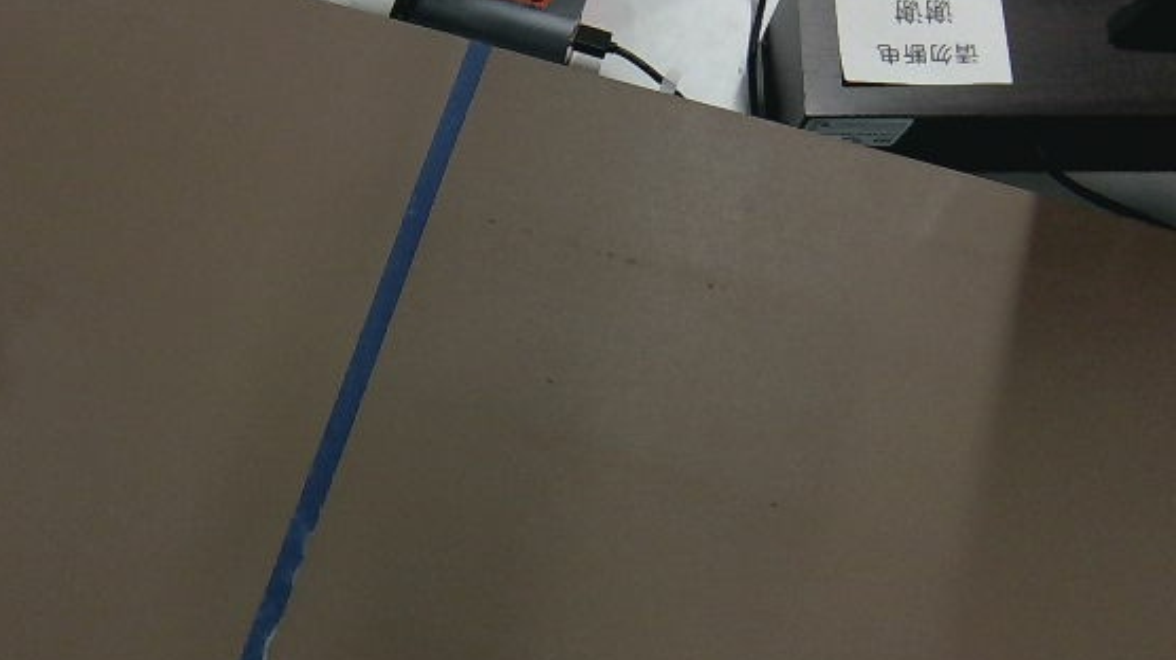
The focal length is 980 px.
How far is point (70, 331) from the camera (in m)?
0.408
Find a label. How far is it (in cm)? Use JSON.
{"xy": [902, 37], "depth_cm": 47.0}
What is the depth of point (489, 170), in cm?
42.1
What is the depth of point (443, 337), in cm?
40.3
